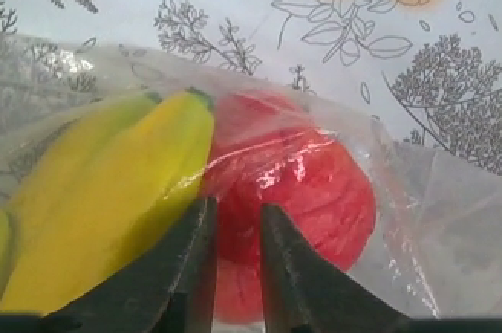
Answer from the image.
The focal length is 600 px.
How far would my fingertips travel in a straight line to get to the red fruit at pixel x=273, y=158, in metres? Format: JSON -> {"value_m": 0.019}
